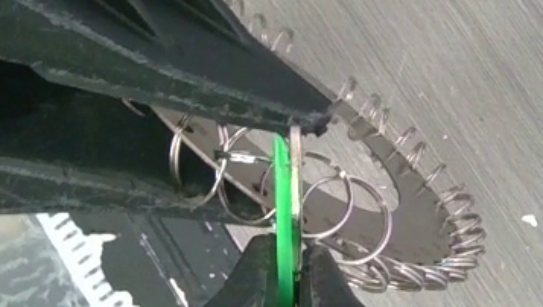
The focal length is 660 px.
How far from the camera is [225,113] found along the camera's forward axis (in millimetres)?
138

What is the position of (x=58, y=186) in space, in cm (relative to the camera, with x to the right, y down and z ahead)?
(-4.7, 0.7, 14.7)

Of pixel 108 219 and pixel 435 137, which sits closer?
pixel 435 137

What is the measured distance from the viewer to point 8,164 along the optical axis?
5.65 inches

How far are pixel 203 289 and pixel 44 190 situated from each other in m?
0.372

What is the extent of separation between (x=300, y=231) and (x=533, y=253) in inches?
15.09

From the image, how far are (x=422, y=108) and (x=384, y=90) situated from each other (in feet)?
0.099

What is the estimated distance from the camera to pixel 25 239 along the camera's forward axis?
53.5 cm

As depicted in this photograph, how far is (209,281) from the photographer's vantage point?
50.5 centimetres

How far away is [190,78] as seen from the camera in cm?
13.5

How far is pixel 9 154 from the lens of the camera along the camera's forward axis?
0.144 m

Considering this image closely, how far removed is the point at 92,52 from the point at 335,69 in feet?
1.189

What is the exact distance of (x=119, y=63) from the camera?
5.17 inches

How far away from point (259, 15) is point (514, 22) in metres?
0.183

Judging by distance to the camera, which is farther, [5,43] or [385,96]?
[385,96]

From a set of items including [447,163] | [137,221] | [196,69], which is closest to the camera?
[196,69]

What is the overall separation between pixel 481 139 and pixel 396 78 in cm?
7.4

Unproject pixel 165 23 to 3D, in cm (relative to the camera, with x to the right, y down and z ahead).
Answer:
(-2.4, -2.9, 14.9)

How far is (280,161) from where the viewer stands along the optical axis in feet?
0.378

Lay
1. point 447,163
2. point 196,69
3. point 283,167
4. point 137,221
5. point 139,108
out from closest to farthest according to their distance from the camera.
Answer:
point 283,167
point 196,69
point 139,108
point 447,163
point 137,221

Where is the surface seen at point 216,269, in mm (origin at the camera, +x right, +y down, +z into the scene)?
(-41, 89, 504)

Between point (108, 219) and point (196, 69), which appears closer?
point (196, 69)

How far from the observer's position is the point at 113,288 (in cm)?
52.0
